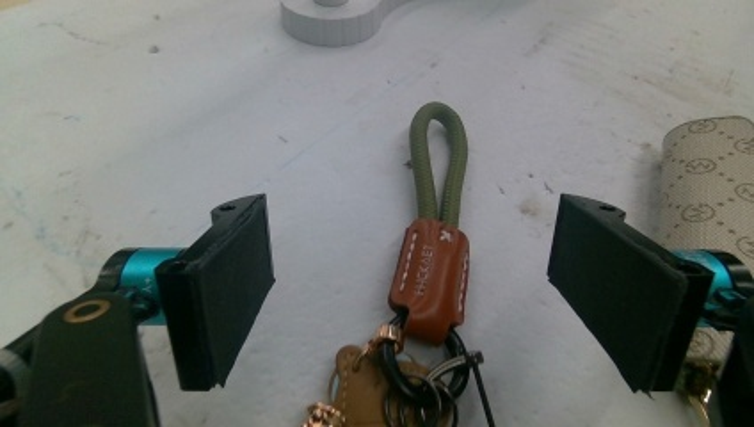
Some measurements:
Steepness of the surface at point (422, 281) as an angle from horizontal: 3 deg
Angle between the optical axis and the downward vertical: 36 deg
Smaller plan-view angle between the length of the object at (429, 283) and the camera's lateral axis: 82 deg
